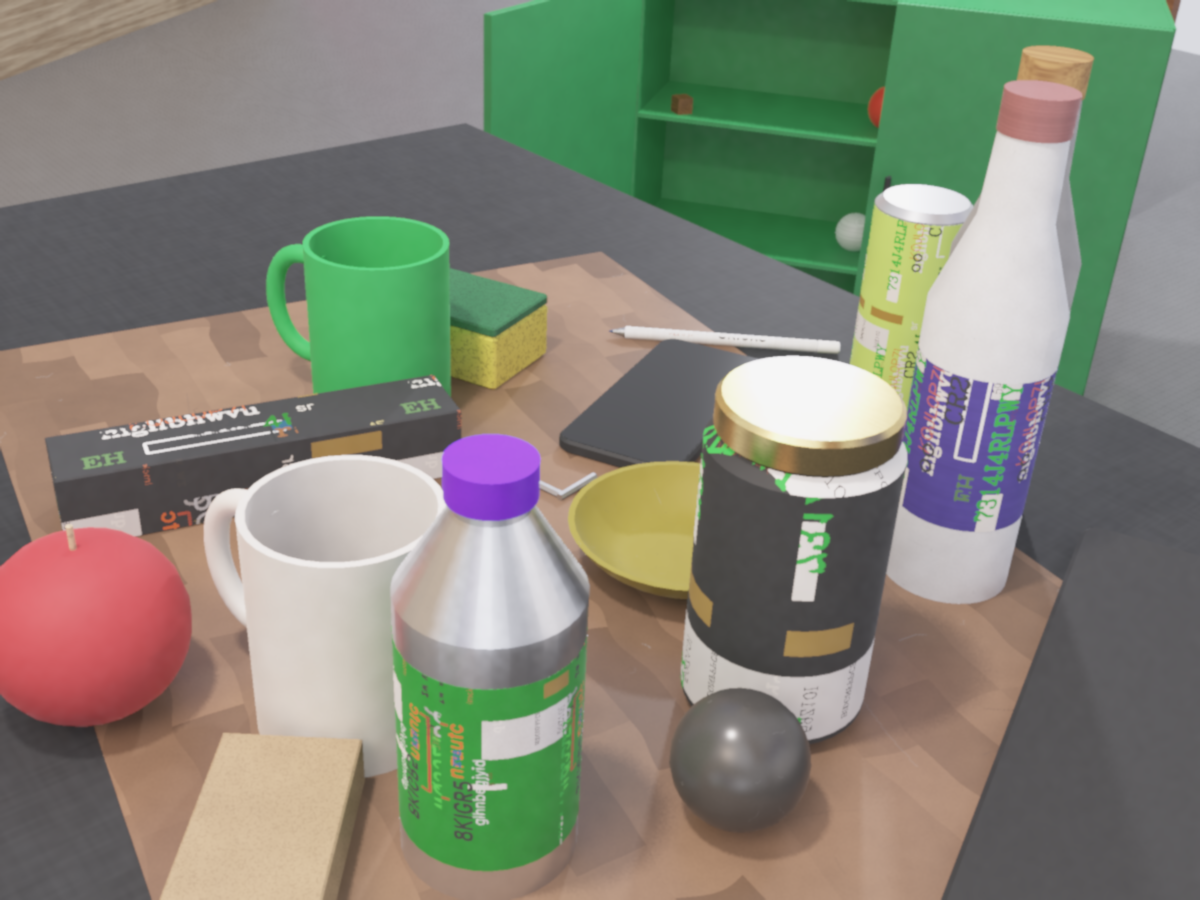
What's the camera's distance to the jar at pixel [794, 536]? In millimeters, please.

Approximately 477 millimetres.

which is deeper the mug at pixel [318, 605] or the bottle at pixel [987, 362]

The bottle.

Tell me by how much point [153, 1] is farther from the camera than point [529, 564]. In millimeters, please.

Approximately 4132 millimetres.

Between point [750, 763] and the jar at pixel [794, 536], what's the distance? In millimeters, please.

Approximately 81 millimetres.

